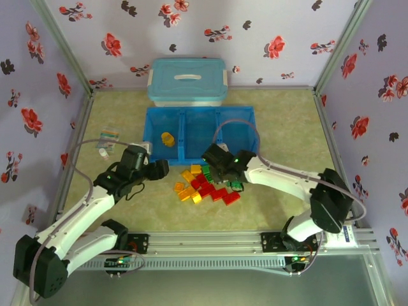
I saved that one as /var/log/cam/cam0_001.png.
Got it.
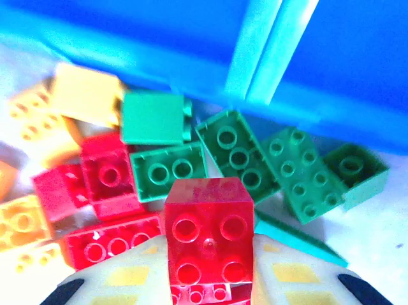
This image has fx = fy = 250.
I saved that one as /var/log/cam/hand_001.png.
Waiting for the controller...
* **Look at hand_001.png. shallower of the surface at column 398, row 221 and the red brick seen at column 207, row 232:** The red brick seen at column 207, row 232
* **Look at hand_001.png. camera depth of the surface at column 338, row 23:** 0.18 m
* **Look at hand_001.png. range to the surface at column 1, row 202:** 0.19 m
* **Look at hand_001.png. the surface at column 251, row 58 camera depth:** 0.11 m
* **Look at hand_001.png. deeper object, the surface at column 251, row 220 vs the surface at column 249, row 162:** The surface at column 249, row 162
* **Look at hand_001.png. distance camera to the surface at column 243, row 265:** 0.09 m
